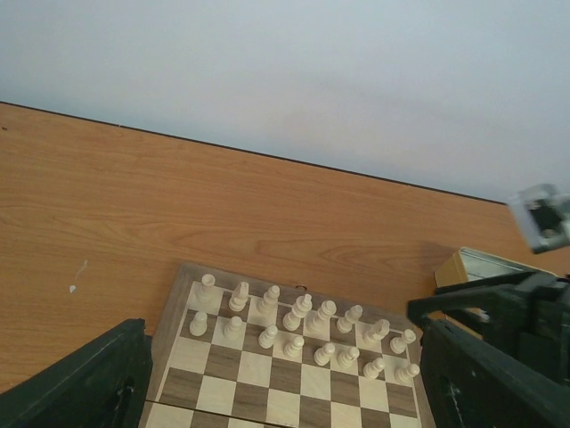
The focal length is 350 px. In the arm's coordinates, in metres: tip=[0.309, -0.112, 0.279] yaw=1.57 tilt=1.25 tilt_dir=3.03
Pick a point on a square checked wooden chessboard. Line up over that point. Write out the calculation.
Square checked wooden chessboard: at (210, 381)
Spot straight below the gripper: below the image
Offset right in the image ~ 0.007 m
Offset up in the image ~ 0.075 m
Image right, in the arm's axes = (cos(yaw), sin(yaw)) = (cos(1.57), sin(1.57)) = (0.001, 1.000)
Image up, in the arm's axes = (-sin(yaw), cos(yaw)) = (-1.000, 0.001)
Move = offset right * image right + offset up * image up = 0.007 * (0.001, 1.000) + 0.075 * (-1.000, 0.001) = (-0.075, 0.007) m
Target = tip + move = (0.309, -0.112) + (-0.075, 0.007) = (0.234, -0.105) m
Distance to move = sqrt((-0.075)**2 + 0.007**2) = 0.075 m
Lined up to begin with (within 0.02 m)? 0.075 >= 0.02, so no
